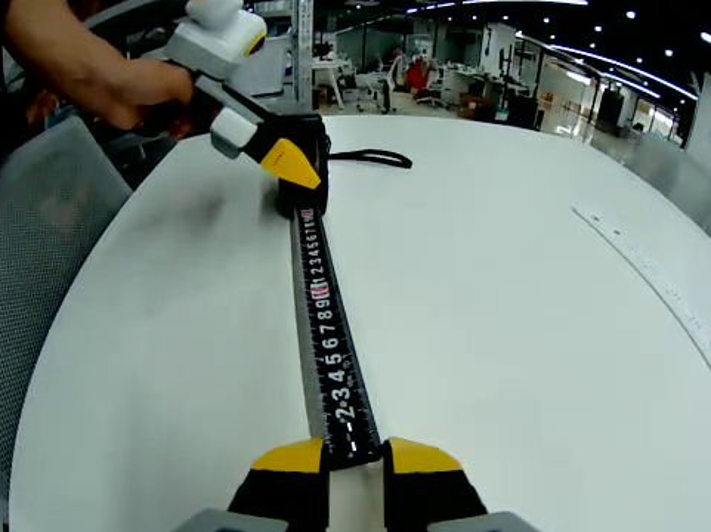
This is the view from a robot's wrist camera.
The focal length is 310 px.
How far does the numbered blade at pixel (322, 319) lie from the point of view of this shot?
~16.3 cm
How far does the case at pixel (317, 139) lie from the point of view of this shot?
~25.3 cm
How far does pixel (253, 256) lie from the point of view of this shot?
~23.4 cm
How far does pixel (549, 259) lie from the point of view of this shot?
~24.5 cm
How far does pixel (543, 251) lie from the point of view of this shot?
~25.3 cm
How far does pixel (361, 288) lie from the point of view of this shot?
~20.9 cm
